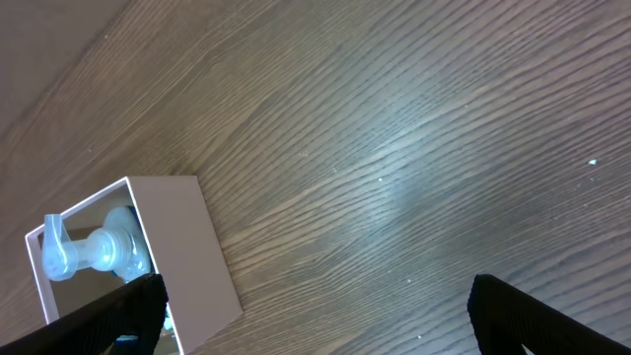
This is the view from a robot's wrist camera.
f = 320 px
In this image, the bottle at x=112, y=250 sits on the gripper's left.
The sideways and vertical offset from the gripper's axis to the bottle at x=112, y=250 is 19cm to the left and 12cm down.
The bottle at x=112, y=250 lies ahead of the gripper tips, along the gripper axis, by 17cm.
